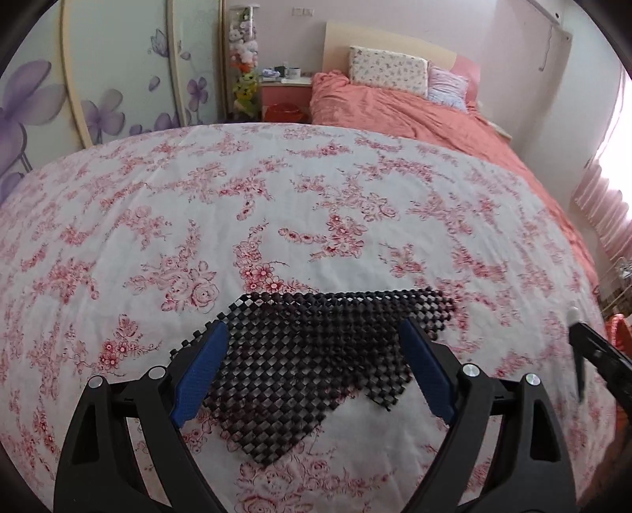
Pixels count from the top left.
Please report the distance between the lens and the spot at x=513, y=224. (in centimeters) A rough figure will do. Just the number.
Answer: 21
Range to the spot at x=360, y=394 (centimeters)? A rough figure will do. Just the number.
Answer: 11
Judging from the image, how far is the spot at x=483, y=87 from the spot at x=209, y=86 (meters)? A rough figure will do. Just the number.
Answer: 2.60
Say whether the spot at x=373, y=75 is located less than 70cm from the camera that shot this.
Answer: No.
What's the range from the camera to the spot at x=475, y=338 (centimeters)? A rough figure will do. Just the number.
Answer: 13
